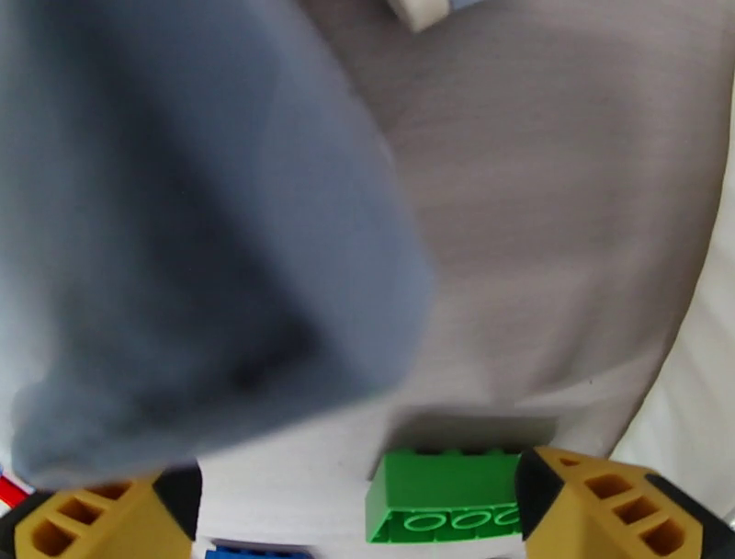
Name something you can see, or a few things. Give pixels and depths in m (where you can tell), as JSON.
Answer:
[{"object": "white tray", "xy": [718, 368]}, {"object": "green oblong brick", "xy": [440, 505], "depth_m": 0.089}]

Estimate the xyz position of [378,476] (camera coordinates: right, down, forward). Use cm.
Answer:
(0.4, 5.6, 10.4)

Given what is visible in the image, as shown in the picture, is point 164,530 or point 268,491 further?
point 268,491

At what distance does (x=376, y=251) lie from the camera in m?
0.07

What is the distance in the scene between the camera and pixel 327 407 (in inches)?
3.75

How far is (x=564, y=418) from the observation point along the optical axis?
4.05 inches

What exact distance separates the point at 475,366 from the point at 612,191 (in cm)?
5.1

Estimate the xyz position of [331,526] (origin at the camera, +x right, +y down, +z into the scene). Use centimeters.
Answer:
(-1.4, 10.7, 14.6)

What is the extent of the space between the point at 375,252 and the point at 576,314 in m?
0.05

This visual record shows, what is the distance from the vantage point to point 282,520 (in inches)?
5.64

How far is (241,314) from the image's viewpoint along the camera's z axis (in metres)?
0.08

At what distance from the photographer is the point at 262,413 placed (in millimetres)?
97

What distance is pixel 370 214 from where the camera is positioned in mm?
66

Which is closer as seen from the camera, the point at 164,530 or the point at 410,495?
the point at 164,530

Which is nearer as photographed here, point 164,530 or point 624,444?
point 164,530

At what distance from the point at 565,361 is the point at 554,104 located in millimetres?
64

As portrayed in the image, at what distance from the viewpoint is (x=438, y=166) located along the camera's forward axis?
0.202 ft

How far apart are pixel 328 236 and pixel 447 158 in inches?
0.98
